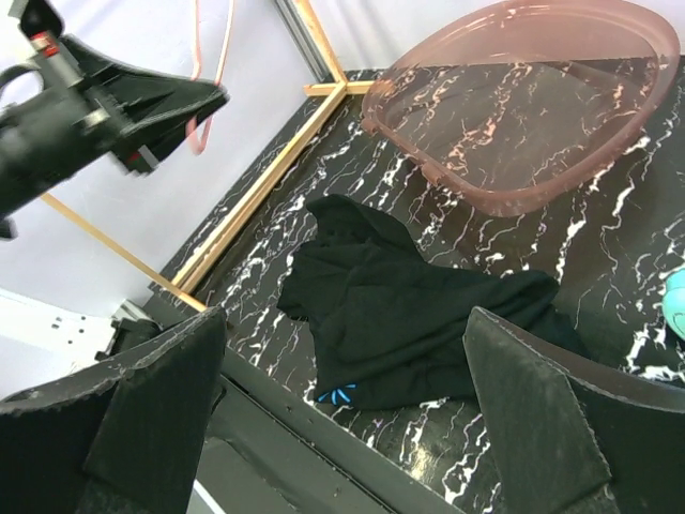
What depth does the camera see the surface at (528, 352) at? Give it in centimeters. ~9.8 cm
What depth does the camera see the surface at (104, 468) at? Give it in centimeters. ~7.6 cm
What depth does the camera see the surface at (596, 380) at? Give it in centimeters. ~8.1 cm
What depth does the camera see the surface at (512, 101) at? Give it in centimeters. ~71.6 cm
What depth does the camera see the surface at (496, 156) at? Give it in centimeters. ~65.7 cm
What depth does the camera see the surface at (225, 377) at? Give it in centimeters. ~64.7 cm
